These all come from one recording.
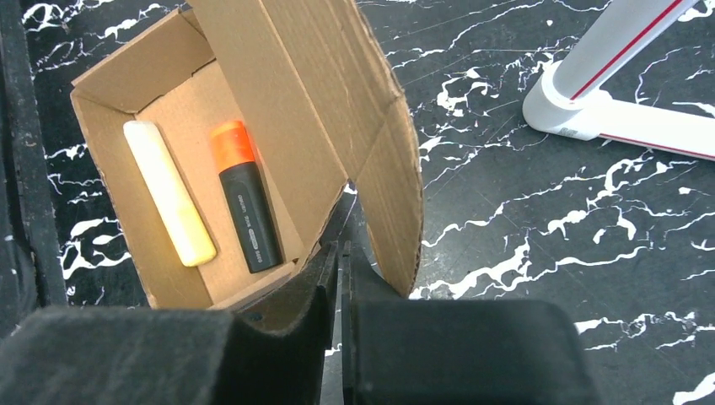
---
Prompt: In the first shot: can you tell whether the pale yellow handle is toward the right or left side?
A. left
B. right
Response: A

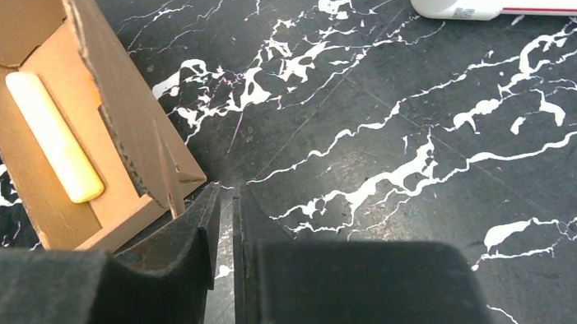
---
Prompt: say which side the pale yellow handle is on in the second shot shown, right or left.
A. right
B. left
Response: B

